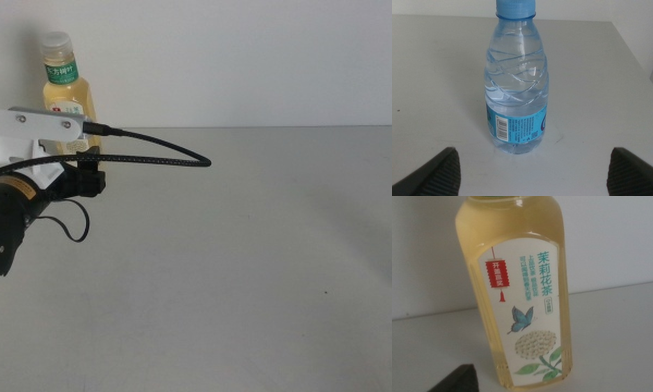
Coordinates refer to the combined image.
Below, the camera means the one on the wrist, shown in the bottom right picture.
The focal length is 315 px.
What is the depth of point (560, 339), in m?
0.239
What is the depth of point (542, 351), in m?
0.239
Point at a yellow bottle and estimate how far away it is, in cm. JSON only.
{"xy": [521, 296], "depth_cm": 20.7}
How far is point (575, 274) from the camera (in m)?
0.343
